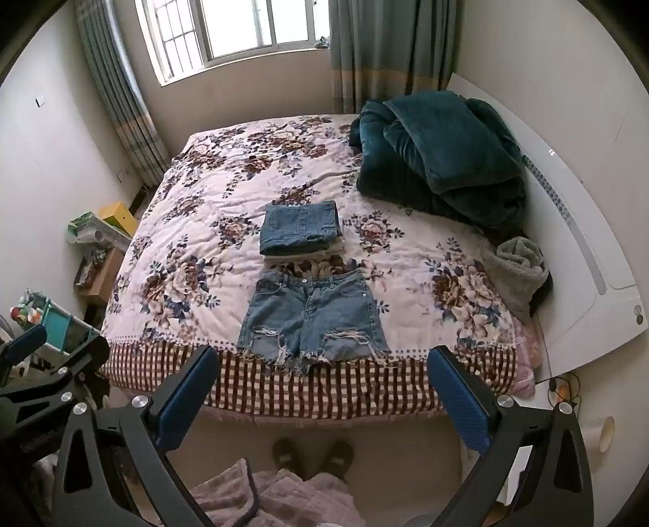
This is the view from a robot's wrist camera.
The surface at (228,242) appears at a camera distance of 99.8 cm.
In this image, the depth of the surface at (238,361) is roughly 73.5 cm.
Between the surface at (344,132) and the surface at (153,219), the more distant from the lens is the surface at (344,132).
